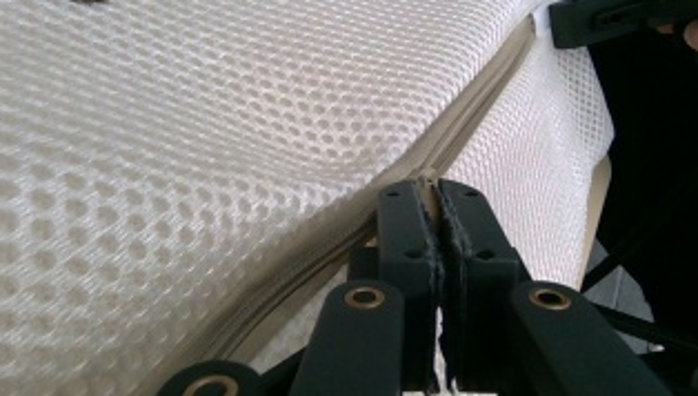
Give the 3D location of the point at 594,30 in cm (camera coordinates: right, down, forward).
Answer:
(12.7, -8.6, 23.7)

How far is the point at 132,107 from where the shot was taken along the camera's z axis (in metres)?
0.098

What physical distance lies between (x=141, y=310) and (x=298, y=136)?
2.38 inches

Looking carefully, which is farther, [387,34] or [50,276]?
[387,34]

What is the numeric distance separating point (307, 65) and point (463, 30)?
0.082 metres

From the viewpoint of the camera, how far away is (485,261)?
0.258 feet

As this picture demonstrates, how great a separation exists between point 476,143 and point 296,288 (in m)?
0.108

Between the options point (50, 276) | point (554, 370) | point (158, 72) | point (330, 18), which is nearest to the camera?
point (554, 370)

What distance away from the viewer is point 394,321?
6.7cm

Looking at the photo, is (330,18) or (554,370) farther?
(330,18)

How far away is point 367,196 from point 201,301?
6.0cm

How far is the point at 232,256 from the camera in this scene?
9.4 cm

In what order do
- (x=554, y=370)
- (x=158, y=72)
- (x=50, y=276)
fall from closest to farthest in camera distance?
1. (x=554, y=370)
2. (x=50, y=276)
3. (x=158, y=72)

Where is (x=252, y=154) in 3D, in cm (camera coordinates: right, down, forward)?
(-2.2, -1.0, 11.1)

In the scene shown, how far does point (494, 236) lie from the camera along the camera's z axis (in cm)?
8.6

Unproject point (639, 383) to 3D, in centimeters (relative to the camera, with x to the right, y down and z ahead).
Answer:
(3.3, 2.1, 5.2)

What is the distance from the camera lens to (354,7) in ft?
0.577

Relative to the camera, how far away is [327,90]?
0.146 meters

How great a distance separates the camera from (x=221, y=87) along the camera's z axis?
12.0 centimetres

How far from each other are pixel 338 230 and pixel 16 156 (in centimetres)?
6.7

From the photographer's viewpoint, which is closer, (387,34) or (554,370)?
(554,370)

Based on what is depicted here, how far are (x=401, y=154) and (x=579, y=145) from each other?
13.8 centimetres

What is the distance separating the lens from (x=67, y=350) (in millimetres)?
77
